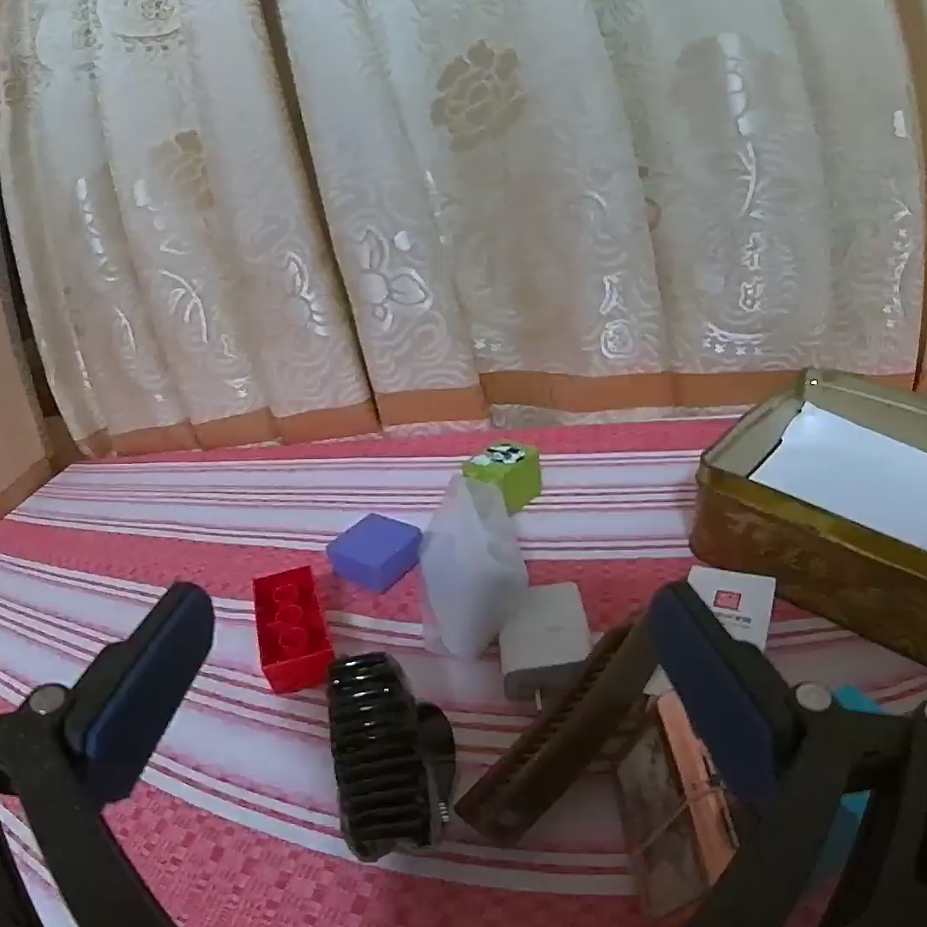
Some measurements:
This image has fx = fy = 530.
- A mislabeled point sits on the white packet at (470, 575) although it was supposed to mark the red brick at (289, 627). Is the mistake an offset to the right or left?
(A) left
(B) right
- (B) right
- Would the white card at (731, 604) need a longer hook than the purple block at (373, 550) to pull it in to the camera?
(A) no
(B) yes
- (A) no
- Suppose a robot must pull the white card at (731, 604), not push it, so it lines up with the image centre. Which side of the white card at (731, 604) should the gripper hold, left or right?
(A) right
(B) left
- (B) left
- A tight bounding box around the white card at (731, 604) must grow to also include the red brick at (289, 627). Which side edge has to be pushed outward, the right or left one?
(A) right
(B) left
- (B) left
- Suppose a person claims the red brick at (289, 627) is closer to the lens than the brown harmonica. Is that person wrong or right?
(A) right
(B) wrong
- (B) wrong
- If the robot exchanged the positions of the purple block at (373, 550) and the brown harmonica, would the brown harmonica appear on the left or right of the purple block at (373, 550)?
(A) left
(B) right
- (A) left
